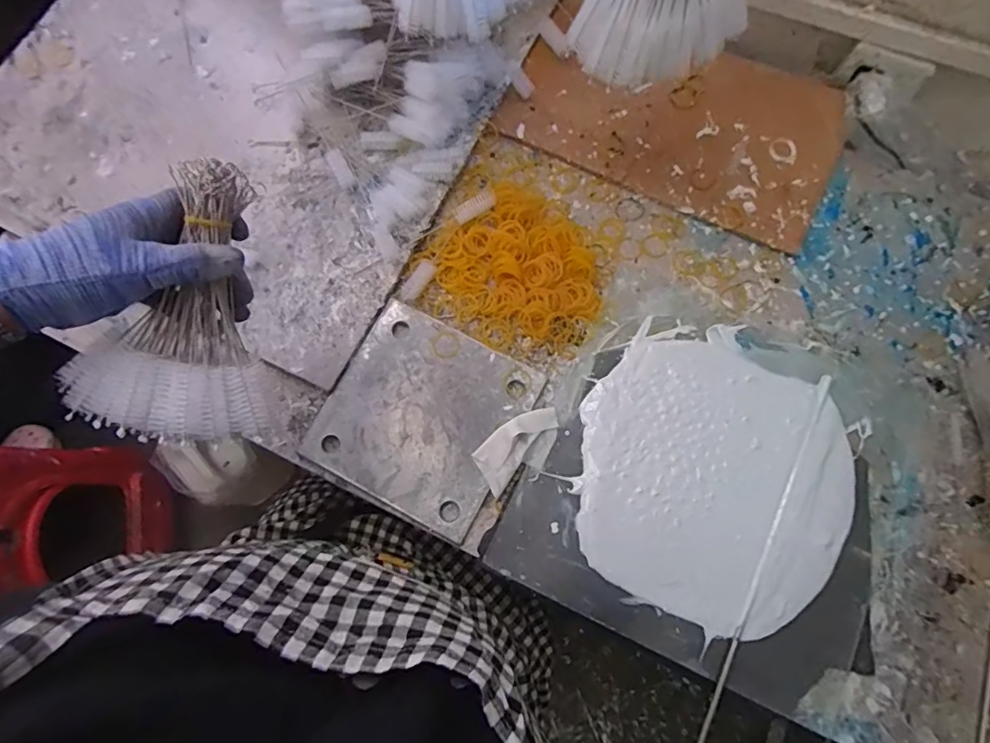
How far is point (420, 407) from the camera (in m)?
0.55
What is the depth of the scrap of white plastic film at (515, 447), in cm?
52.9
